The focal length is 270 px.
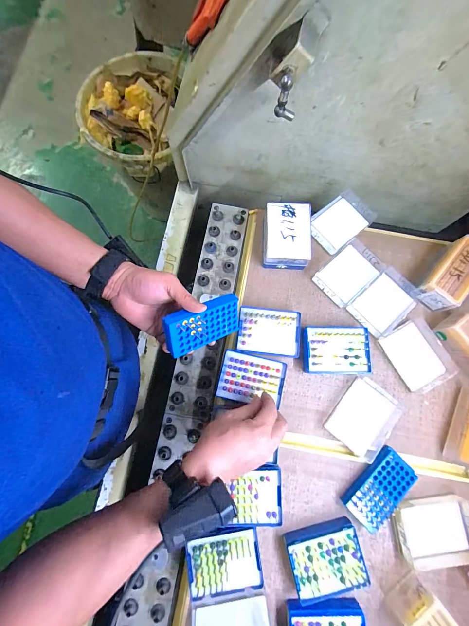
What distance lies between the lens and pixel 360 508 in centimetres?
41.0

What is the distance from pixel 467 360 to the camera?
1.501 ft

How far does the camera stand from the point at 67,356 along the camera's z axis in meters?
0.258

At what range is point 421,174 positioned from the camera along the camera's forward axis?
494 millimetres

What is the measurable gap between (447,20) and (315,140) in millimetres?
201

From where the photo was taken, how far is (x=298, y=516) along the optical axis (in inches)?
16.85

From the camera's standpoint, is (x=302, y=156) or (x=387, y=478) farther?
(x=302, y=156)

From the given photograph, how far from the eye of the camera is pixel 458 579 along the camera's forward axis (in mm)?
413

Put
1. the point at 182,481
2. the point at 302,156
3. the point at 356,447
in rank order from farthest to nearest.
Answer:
the point at 302,156 → the point at 356,447 → the point at 182,481

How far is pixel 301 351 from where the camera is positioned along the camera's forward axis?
0.486 meters

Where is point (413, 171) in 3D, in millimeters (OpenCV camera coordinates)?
(322, -254, 489)

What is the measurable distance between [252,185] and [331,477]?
1.946 feet

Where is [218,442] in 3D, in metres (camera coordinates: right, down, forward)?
(-0.019, 0.158, 0.332)

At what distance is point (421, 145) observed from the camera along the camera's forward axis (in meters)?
0.439

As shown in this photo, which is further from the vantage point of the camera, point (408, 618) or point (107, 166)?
point (107, 166)

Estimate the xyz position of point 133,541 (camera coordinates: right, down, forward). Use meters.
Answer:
(-0.106, 0.240, 0.287)

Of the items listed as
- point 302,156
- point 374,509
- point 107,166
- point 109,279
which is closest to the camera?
point 109,279

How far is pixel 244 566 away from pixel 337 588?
13.5cm

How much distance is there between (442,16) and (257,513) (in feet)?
2.144

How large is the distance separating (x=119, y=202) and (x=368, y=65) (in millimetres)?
1709

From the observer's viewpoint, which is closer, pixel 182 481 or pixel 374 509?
pixel 182 481

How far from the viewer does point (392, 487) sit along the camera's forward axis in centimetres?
41.8

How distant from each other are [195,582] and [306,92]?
72.2 cm
